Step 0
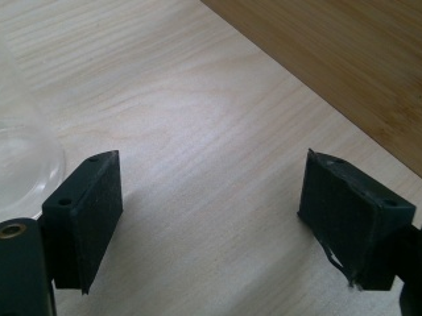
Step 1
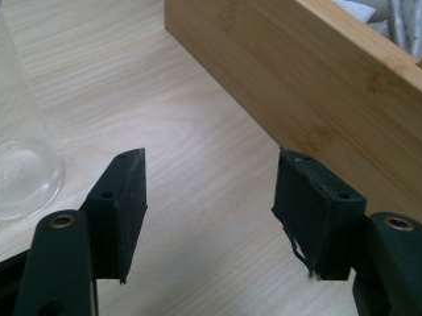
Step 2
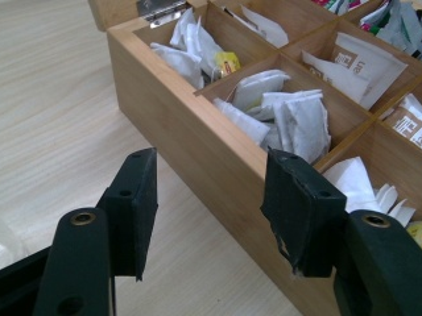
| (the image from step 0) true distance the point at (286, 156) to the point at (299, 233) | 0.032 metres. |
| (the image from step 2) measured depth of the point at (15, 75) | 0.248 metres. |
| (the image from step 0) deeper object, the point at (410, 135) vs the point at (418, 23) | The point at (410, 135). |
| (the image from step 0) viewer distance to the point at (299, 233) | 0.104 metres. |
